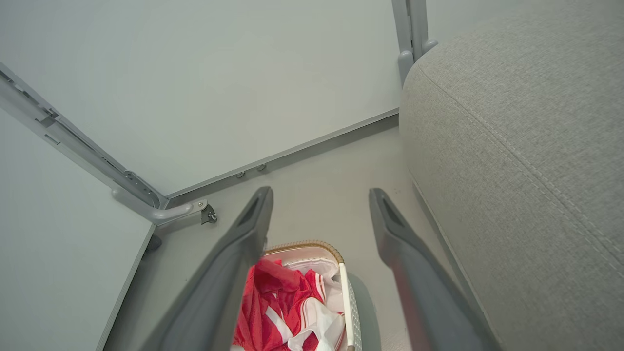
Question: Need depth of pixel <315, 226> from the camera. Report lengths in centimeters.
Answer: About 65.9 cm

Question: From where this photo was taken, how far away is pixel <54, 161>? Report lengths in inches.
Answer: About 23.7 in

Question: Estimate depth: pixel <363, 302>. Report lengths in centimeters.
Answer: About 48.3 cm

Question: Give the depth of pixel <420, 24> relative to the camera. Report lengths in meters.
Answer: About 0.599 m

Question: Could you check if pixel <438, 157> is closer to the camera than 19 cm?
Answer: No

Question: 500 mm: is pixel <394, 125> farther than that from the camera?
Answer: Yes

